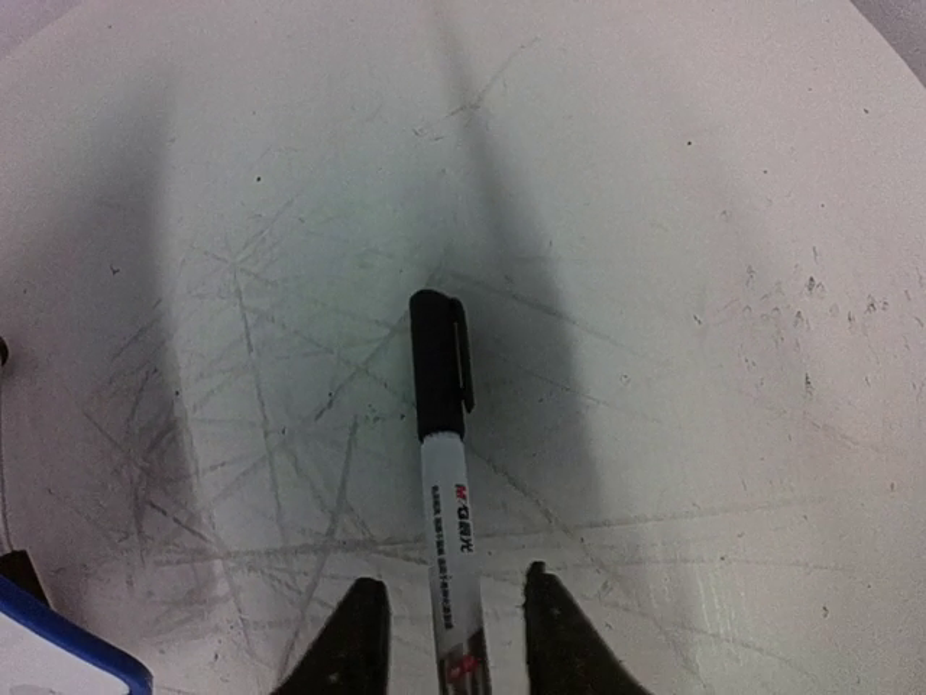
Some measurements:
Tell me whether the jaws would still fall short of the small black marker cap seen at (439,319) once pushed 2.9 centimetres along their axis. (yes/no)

yes

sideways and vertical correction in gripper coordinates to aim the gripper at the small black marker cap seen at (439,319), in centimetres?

Shift 0.6 centimetres to the left and 3.6 centimetres up.

